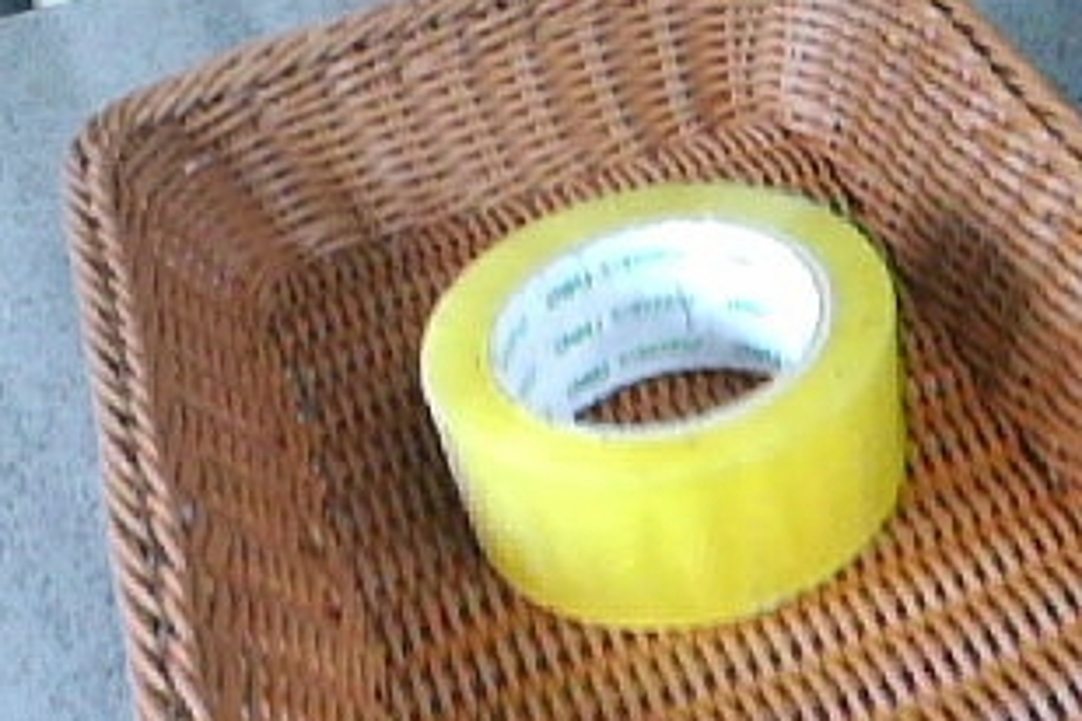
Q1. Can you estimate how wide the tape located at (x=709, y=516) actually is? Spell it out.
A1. Ten centimetres.

